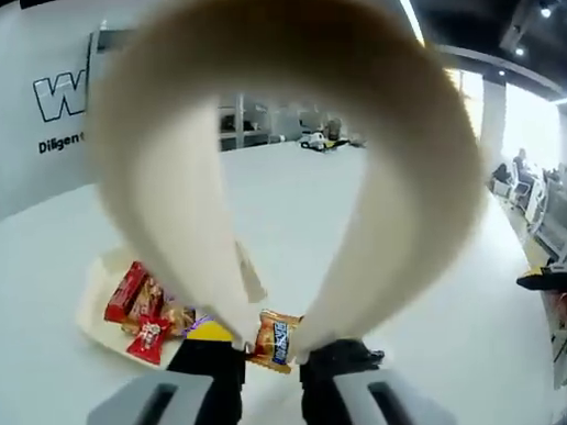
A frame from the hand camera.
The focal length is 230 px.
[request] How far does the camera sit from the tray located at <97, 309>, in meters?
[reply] The tray located at <97, 309> sits about 0.164m away.
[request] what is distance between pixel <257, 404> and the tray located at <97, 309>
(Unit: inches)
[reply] That's roughly 7.1in.
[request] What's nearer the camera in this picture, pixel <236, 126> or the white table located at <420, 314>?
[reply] The white table located at <420, 314> is nearer.
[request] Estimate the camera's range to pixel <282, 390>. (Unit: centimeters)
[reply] Estimated at 14.5cm.
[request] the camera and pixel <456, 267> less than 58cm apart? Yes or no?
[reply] Yes
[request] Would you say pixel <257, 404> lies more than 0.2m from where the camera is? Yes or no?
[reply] No
